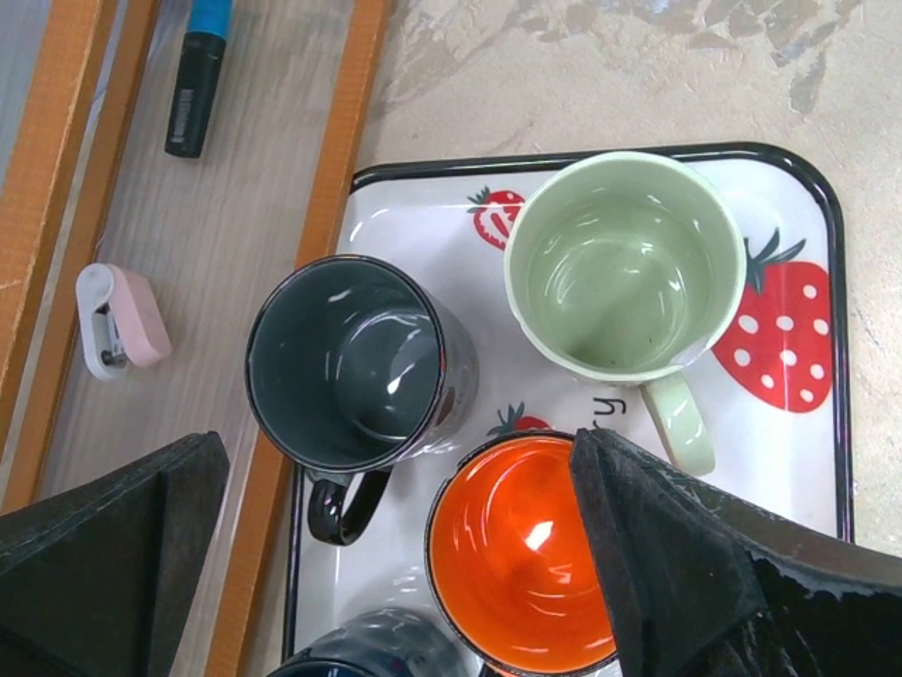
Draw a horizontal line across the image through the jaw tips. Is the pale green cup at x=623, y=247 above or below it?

Above

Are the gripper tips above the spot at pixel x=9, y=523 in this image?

Yes

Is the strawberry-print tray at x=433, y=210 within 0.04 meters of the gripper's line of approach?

No

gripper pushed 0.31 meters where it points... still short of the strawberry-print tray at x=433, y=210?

No

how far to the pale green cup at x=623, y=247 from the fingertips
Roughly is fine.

Around 0.20 meters

